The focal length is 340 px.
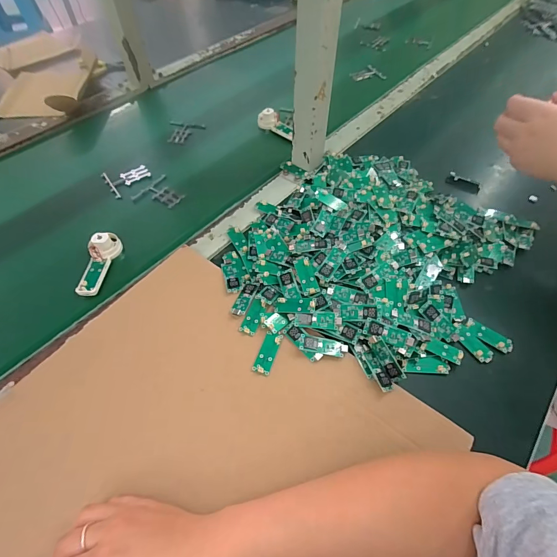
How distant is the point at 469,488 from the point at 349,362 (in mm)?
148

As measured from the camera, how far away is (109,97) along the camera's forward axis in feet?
2.281

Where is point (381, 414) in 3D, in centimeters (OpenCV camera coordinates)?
(10.2, 13.5, 33.6)

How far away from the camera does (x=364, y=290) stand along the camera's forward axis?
0.390 metres

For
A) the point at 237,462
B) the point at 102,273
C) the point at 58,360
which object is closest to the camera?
the point at 237,462

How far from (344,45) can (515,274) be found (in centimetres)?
72.8

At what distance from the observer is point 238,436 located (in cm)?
32.3

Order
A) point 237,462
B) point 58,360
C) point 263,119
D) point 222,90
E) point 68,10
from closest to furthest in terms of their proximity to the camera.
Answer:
point 237,462 < point 58,360 < point 263,119 < point 222,90 < point 68,10

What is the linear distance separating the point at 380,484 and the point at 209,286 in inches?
10.63

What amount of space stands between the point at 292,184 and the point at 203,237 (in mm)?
166

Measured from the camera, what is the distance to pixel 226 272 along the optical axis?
42.7cm

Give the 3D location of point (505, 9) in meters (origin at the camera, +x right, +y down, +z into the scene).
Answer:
(0.659, -0.779, 0.985)

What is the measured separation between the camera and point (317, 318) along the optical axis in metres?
0.380

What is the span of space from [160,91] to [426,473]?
2.666 feet

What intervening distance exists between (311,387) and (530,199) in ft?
1.508

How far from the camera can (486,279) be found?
43.8cm

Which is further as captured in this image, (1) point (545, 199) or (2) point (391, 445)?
(1) point (545, 199)

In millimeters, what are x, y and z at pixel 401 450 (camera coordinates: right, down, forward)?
(115, 161, 317)

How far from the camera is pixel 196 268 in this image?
0.431 meters

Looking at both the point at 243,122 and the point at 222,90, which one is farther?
the point at 222,90

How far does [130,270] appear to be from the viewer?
1.496 feet

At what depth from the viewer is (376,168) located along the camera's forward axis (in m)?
0.510

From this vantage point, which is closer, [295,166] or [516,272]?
[516,272]
